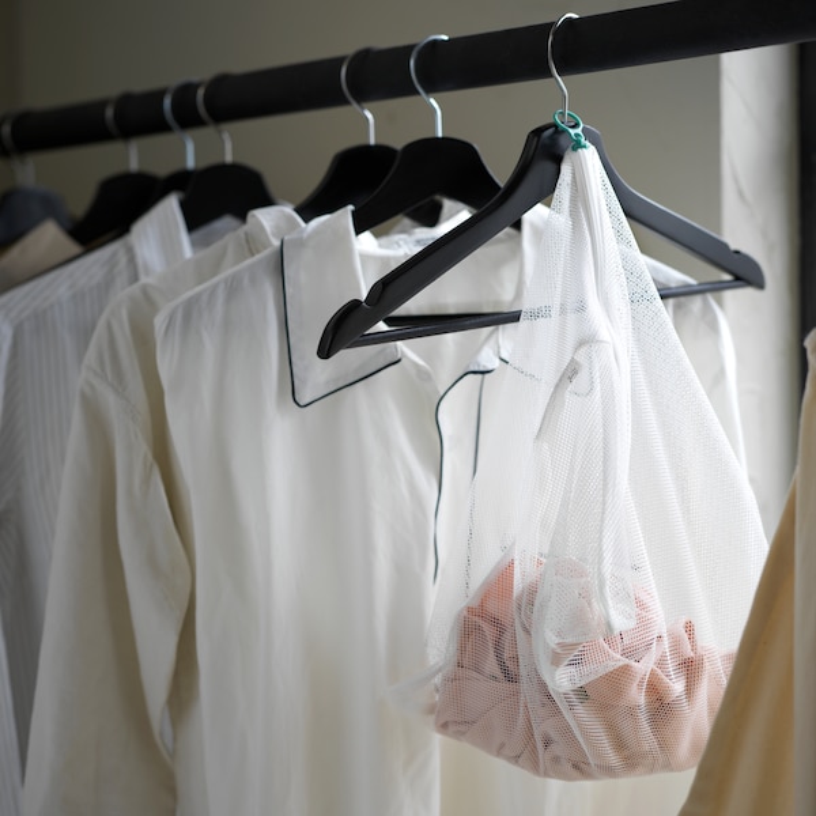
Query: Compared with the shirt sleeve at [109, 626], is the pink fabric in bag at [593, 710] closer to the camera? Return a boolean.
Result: True
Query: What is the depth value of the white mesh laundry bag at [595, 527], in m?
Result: 1.48 m
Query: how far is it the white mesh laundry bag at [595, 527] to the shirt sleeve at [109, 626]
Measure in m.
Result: 0.58 m
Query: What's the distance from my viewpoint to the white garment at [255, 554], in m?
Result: 1.69 m
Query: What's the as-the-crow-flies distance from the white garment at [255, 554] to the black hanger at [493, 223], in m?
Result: 0.41 m
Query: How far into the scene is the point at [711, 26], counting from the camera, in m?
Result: 1.52 m
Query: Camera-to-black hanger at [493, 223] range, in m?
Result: 1.58 m
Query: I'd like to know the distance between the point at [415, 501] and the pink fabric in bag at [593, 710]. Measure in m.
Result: 0.35 m
